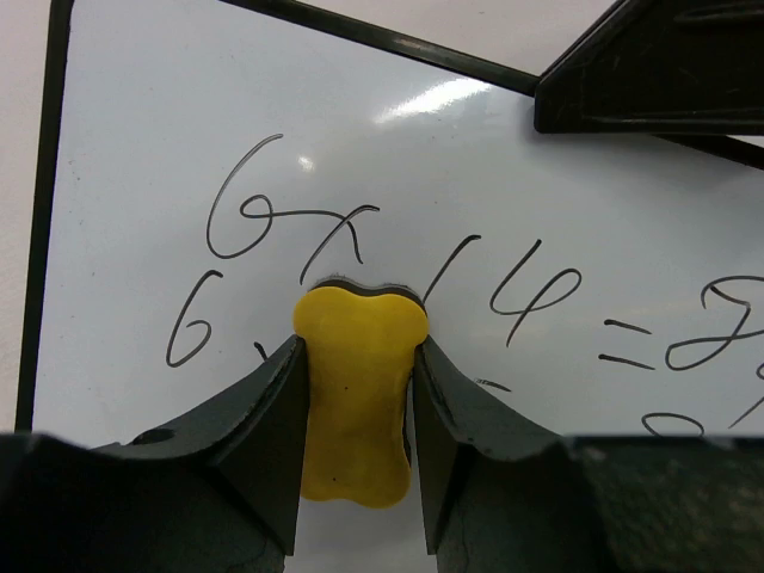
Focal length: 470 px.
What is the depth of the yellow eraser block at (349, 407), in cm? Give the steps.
Physical span: about 6.3 cm
Edges: (339, 498), (364, 287)
Span in pixels = sqrt((364 - 339)^2 + (498 - 287)^2) = 212 px
Distance from the camera = focal length * physical span / span in pixels = 470 * 6.3 / 212 = 14.0 cm
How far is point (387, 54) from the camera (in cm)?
13.1
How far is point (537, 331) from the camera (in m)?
0.153
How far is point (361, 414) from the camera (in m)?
0.136
